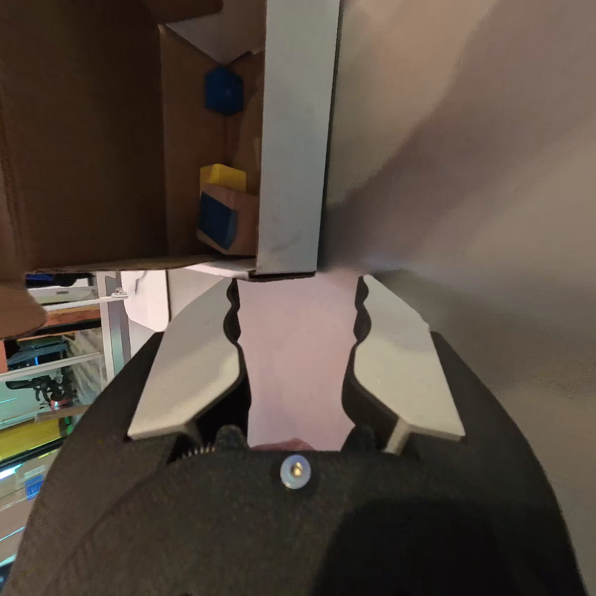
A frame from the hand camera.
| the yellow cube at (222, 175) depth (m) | 0.17 |
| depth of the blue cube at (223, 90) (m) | 0.17 |
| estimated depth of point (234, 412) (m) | 0.07 |
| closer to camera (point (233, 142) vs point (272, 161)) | point (272, 161) |
